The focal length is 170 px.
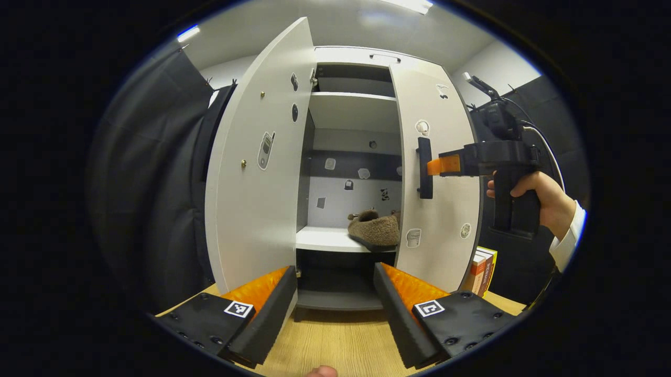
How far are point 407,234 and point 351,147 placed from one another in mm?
471

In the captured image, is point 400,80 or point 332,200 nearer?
point 400,80

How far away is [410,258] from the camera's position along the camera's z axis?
30.8 centimetres

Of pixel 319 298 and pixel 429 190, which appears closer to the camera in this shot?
pixel 429 190

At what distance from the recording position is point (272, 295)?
91mm

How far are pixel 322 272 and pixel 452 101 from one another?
2.644ft

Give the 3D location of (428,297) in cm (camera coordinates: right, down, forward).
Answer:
(6.2, 8.1, 7.6)

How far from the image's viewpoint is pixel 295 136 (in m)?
0.342

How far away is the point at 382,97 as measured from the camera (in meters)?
0.422

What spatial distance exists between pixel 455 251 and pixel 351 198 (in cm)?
43.2

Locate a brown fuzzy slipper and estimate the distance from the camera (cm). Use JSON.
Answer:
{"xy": [375, 230], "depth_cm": 33.2}

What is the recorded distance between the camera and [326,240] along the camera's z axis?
16.72 inches

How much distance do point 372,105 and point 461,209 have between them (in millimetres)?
429

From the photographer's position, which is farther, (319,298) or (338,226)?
(338,226)

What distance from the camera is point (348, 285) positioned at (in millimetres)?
483

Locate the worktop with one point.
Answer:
(335, 342)

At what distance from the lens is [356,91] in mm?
602

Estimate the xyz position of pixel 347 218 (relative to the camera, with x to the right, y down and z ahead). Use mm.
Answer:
(51, 124, 637)

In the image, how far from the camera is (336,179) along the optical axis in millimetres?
653
